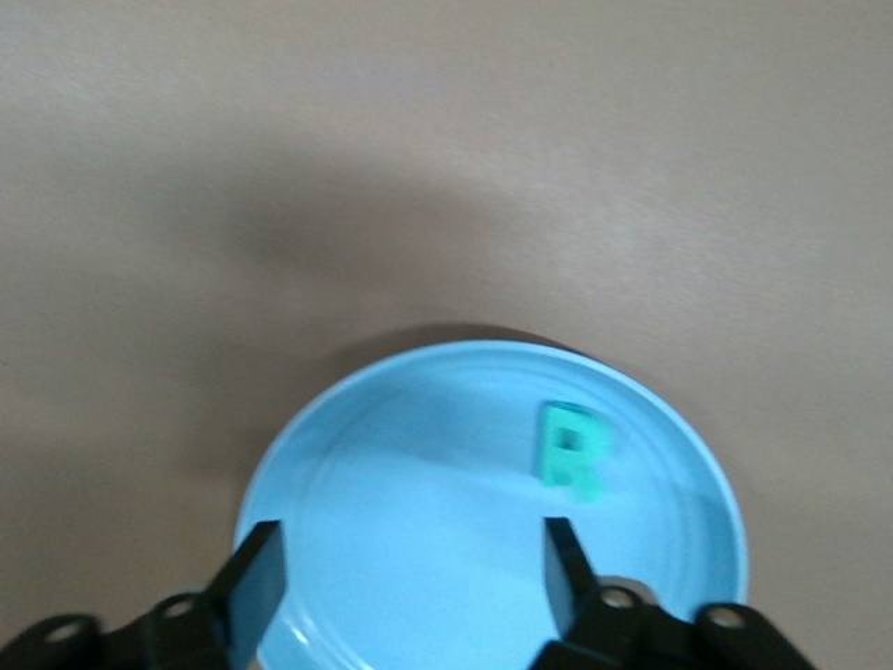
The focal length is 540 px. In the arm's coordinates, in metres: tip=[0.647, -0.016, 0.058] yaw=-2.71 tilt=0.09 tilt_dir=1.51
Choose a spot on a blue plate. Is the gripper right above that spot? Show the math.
Blue plate: pixel (362, 461)
Where the gripper would land: (427, 456)
Error right in the image ~ -0.026 m
Error up in the image ~ -0.001 m
Image right, in the arm's axes = (cos(yaw), sin(yaw)) = (cos(-2.71), sin(-2.71)) = (-0.908, -0.418)
Image up, in the arm's axes = (-sin(yaw), cos(yaw)) = (0.418, -0.908)
Move = error right * image right + error up * image up = -0.026 * (-0.908, -0.418) + (-0.001) * (0.418, -0.908) = (0.023, 0.012) m
Goal = tip + move = (0.647, -0.016) + (0.023, 0.012) = (0.670, -0.004) m
Length of the move = sqrt(0.023**2 + 0.012**2) = 0.026 m
Lined up (within 0.02 m)? 0.026 >= 0.02, so no
